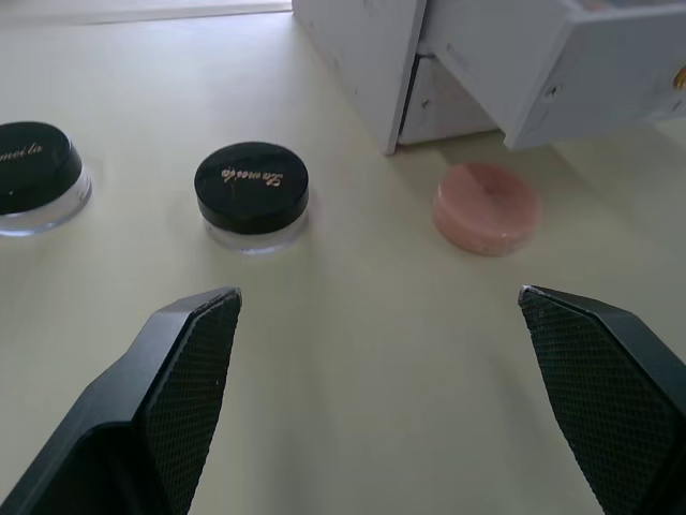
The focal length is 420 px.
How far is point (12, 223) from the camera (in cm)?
18.9
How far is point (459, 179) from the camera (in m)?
0.217
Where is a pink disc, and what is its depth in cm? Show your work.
Pixel: (487, 209)
Edges: (437, 193), (537, 227)
Span in the image = sqrt((537 - 437)^2 + (227 - 193)^2) = 106 px
True span ≈ 5.0 cm
Depth = focal length * true span / span in the image = 420 * 5.0 / 106 = 19.8 cm
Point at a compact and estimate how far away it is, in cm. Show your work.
Pixel: (44, 179)
Edges: (45, 124), (45, 230)
Span in the image = 230 - 124 = 106 px
True span ≈ 5.0 cm
Depth = focal length * true span / span in the image = 420 * 5.0 / 106 = 19.8 cm
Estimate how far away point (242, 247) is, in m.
0.195
